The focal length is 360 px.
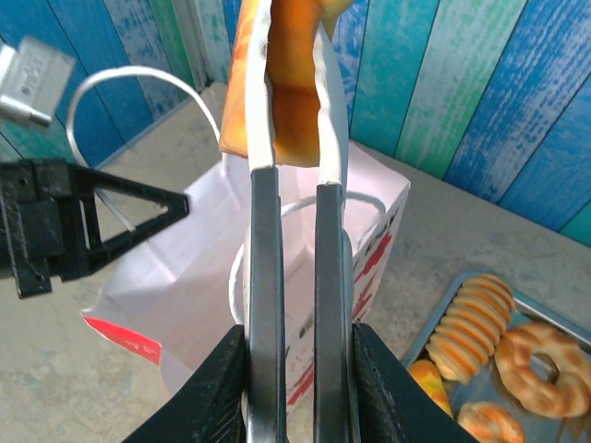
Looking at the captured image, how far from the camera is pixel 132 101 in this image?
709 mm

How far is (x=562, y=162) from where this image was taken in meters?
0.49

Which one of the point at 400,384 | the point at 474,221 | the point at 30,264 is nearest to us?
the point at 400,384

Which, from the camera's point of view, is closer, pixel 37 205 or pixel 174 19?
pixel 37 205

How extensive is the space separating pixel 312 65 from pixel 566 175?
0.52m

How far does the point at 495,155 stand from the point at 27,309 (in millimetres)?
711

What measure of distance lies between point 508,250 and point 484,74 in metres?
0.25

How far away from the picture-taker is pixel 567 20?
0.39 meters

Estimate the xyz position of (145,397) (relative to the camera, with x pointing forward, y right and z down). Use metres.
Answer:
(0.431, -0.180, 0.214)

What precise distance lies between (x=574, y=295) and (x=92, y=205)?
1.902 ft

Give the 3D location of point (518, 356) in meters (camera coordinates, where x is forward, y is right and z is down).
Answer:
(0.418, 0.260, 0.160)

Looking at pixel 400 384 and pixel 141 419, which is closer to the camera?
pixel 400 384

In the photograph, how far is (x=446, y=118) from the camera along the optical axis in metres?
0.55

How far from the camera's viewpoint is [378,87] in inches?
22.96

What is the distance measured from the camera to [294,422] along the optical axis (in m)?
0.41

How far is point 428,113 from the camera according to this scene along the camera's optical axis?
561 mm

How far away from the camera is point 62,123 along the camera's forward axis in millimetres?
614
